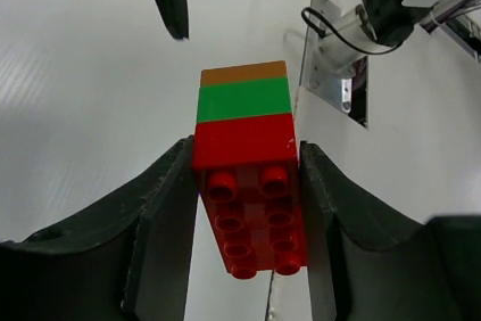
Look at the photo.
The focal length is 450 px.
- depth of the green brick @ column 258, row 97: 15 cm
